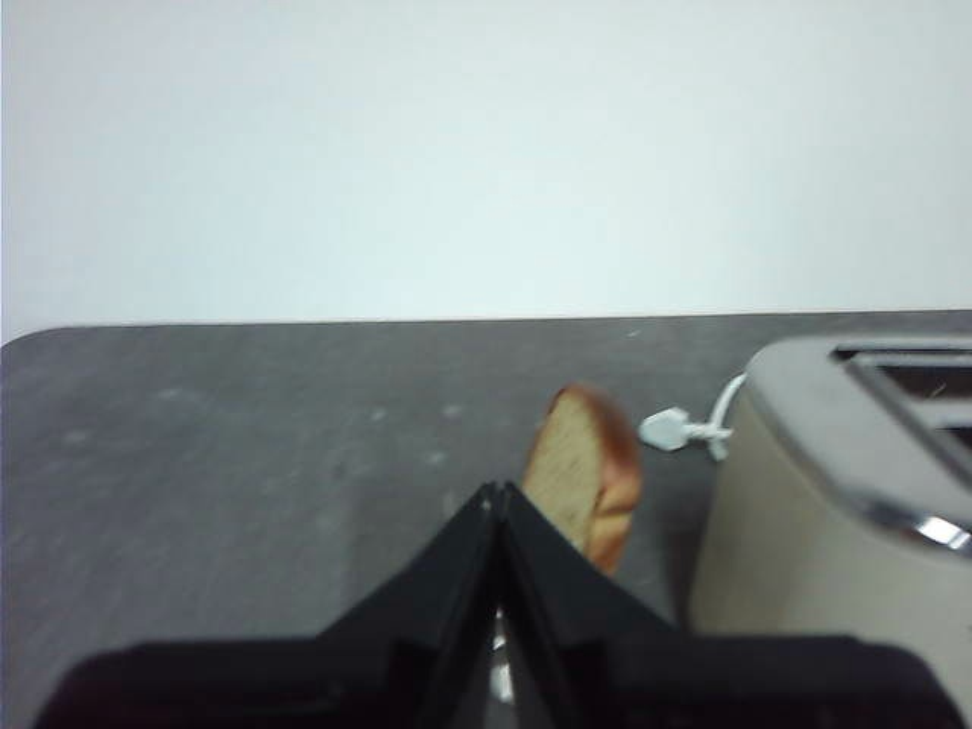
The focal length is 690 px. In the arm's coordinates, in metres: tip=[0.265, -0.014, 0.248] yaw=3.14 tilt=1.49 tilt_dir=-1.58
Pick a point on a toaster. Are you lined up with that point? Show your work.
Toaster: at (836, 486)
Spot straight below the gripper: below the image
Offset right in the image ≈ 0.125 m
Offset up in the image ≈ 0.097 m
Image right, in the arm's axes = (cos(yaw), sin(yaw)) = (cos(3.14), sin(3.14)) = (-1.000, 0.002)
Image up, in the arm's axes = (-sin(yaw), cos(yaw)) = (-0.002, -1.000)
Move = offset right × image right + offset up × image up = 0.125 × (-1.000, 0.002) + 0.097 × (-0.002, -1.000) = (-0.125, -0.097) m
Target = tip + move = (0.265, -0.014) + (-0.125, -0.097) = (0.140, -0.111) m
Distance to move = √((-0.125)² + (-0.097)²) = 0.158 m
Lined up (within 0.02 m)? 0.158 ≥ 0.02, so no
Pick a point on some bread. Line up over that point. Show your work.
Bread: at (585, 473)
Spot straight below the gripper: below the image
Offset right in the image ≈ 0.051 m
Offset up in the image ≈ 0.182 m
Image right, in the arm's axes = (cos(yaw), sin(yaw)) = (cos(3.14), sin(3.14)) = (-1.000, 0.002)
Image up, in the arm's axes = (-sin(yaw), cos(yaw)) = (-0.002, -1.000)
Move = offset right × image right + offset up × image up = 0.051 × (-1.000, 0.002) + 0.182 × (-0.002, -1.000) = (-0.051, -0.182) m
Target = tip + move = (0.265, -0.014) + (-0.051, -0.182) = (0.214, -0.196) m
Distance to move = √((-0.051)² + (-0.182)²) = 0.189 m
Lined up already (within 0.02 m)? 0.189 ≥ 0.02, so no
